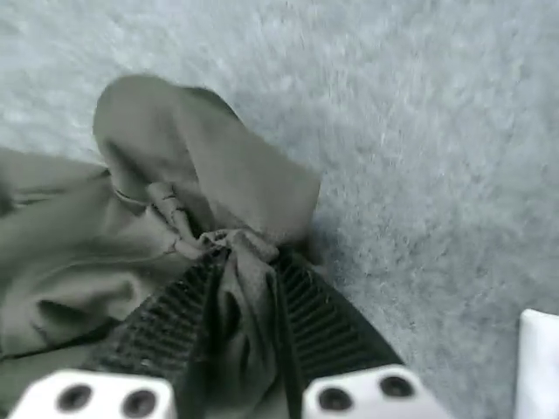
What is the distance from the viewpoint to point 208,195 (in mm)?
137

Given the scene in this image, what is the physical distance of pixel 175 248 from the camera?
0.150m

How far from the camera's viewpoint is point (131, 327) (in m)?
0.093

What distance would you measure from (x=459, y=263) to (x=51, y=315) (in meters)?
0.171

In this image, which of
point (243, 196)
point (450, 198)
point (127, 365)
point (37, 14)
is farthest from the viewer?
point (37, 14)

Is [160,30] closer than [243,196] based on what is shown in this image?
No

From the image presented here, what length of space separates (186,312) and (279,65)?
13.5cm

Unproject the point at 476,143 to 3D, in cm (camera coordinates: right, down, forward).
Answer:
(9.2, -2.8, 18.3)

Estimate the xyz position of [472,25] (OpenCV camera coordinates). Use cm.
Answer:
(9.3, -8.3, 18.6)

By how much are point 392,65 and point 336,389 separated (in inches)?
6.19

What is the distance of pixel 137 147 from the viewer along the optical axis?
0.484ft

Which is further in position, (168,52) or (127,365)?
(168,52)

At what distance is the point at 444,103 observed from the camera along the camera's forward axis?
0.607 feet

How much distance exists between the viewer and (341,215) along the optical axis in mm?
186

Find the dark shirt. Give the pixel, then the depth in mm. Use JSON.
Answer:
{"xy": [219, 175], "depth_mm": 137}

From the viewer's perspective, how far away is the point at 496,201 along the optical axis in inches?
7.10

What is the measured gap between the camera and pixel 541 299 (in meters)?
0.176

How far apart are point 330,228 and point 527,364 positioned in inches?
3.91
